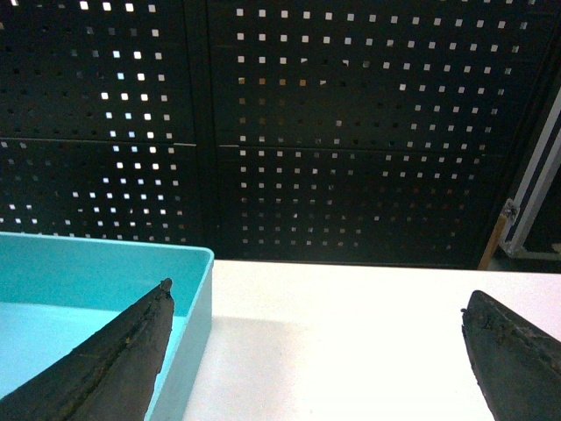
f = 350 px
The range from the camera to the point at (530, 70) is 0.646 m.
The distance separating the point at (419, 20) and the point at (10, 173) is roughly 0.855 m.
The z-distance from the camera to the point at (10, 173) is 0.733 m.
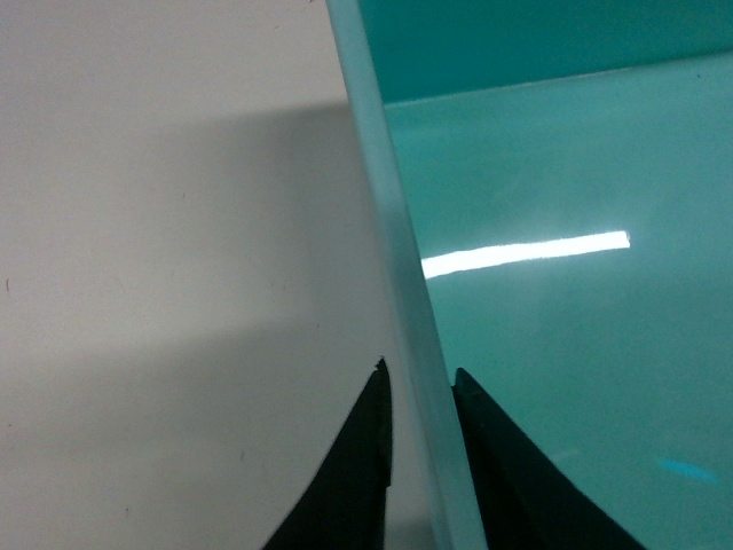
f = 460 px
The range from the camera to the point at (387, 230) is 0.076 m.
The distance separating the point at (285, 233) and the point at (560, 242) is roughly 0.095 m.
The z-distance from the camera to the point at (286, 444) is 0.142 m.
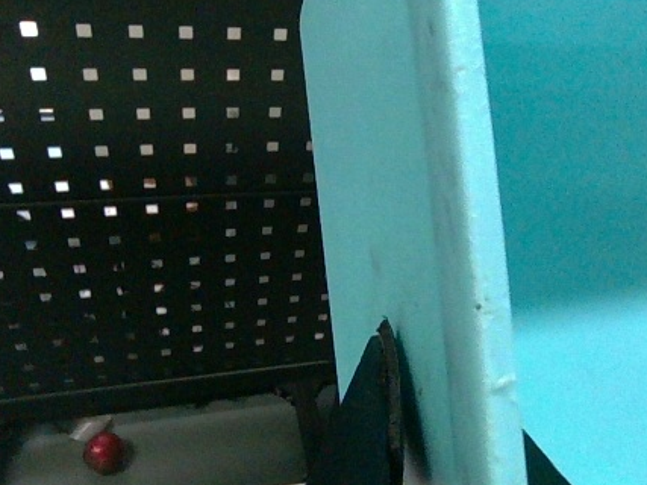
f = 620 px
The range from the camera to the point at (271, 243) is 0.651 m.
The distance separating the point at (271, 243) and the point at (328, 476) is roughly 0.583 m.
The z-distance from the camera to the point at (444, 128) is 0.059 m.
